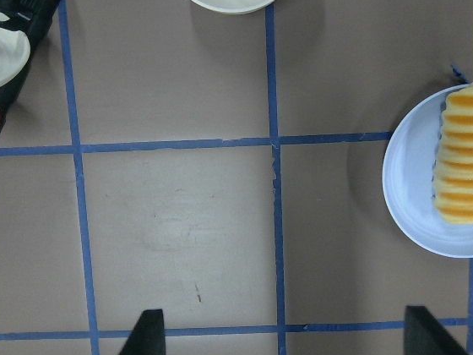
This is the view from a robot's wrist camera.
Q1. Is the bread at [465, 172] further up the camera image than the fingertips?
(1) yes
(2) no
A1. 1

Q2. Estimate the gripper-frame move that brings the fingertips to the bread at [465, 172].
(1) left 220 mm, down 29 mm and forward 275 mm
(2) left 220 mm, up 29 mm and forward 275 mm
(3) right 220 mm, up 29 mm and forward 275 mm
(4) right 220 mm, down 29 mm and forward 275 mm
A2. 3

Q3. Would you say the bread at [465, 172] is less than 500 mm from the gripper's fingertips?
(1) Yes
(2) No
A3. 1

